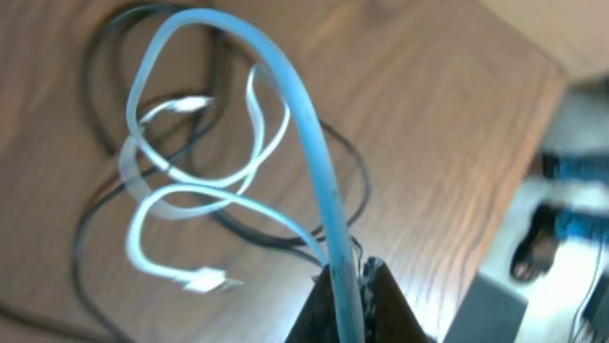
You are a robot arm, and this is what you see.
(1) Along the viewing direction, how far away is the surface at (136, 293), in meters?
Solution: 0.410 meters
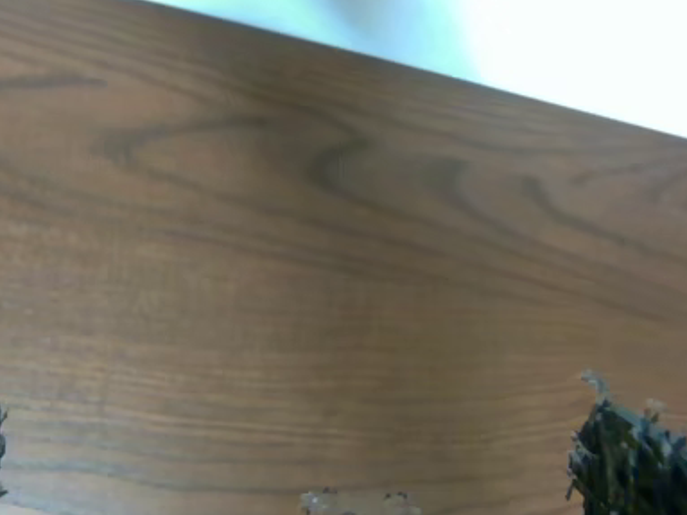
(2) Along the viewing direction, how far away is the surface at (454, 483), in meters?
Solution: 0.398 meters
